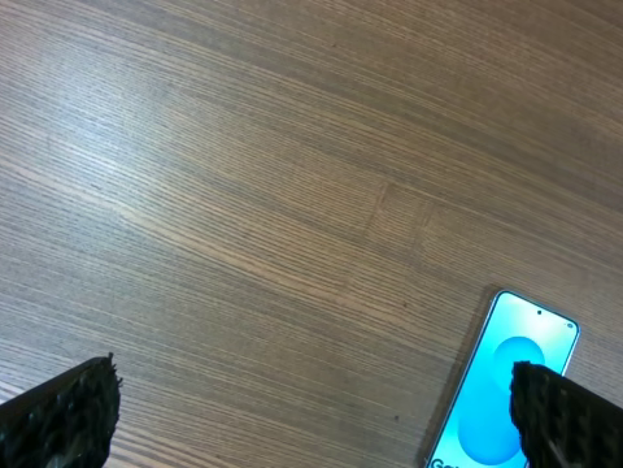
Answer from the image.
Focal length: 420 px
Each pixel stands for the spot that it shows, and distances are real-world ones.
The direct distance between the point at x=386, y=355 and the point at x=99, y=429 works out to 0.24 m.
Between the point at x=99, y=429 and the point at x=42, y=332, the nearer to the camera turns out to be the point at x=99, y=429.
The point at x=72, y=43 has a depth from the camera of 0.29 m.
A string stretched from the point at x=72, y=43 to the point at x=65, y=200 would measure 0.11 m.
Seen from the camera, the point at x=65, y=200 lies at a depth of 0.28 m.
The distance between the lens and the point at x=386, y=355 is 0.30 m.
